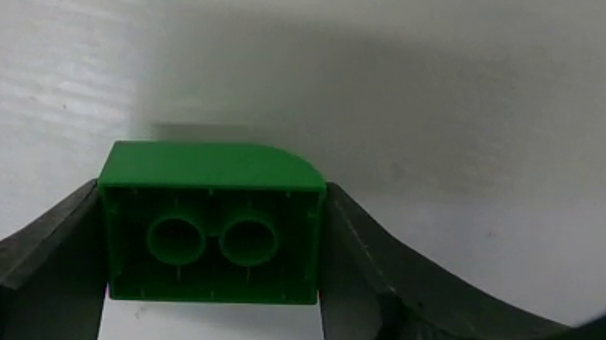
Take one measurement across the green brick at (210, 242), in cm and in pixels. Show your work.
Actual size: about 3.5 cm
Endpoints: (209, 300), (213, 143)
Size in pixels = sqrt((213 - 209)^2 + (300 - 143)^2) = 157 px
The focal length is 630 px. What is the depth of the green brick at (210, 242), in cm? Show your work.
Depth = focal length * actual size / size in pixels = 630 * 3.5 / 157 = 14.0 cm
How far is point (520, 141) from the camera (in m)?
0.155
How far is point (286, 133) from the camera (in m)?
0.159
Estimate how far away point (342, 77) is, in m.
0.152
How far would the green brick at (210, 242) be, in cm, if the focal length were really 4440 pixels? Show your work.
Depth = focal length * actual size / size in pixels = 4440 * 3.5 / 157 = 99.0 cm
